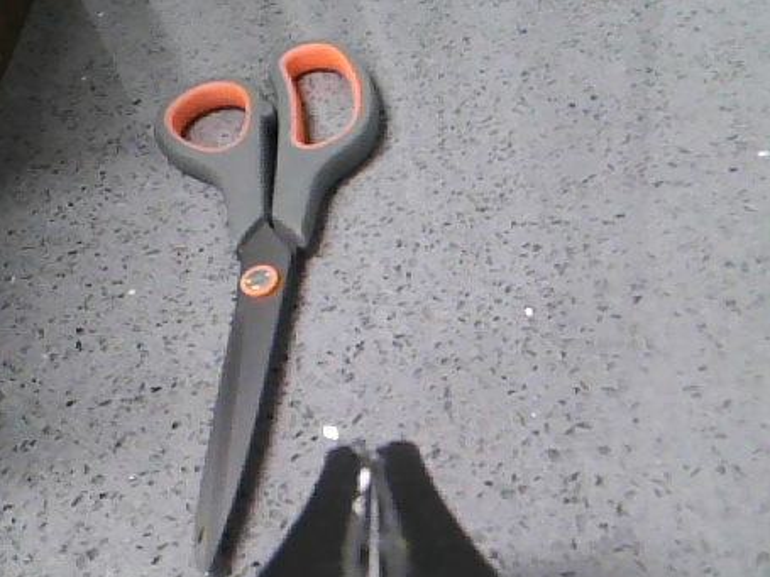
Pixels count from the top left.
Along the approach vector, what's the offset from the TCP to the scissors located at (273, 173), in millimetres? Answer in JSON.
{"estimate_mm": 167}
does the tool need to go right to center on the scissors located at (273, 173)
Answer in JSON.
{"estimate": false}
